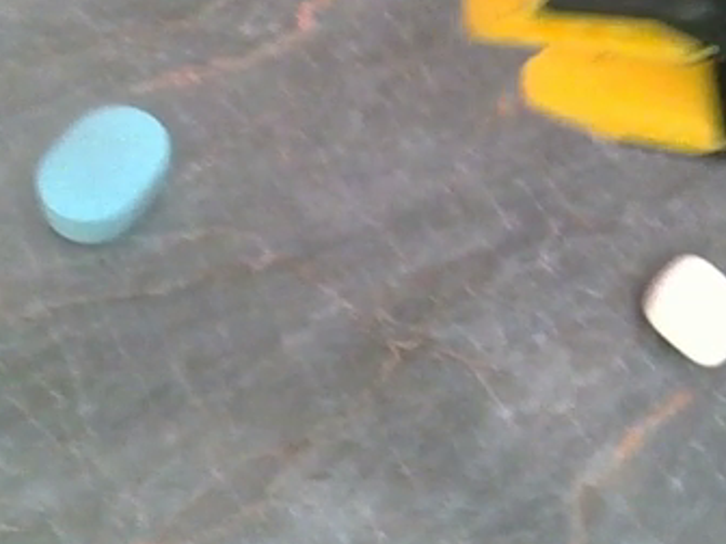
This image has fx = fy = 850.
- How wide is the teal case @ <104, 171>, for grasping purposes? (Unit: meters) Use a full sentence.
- The teal case @ <104, 171> is approximately 0.061 meters in width.
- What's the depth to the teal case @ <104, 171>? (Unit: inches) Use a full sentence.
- Seen from the camera, the teal case @ <104, 171> lies at a depth of 13.3 inches.
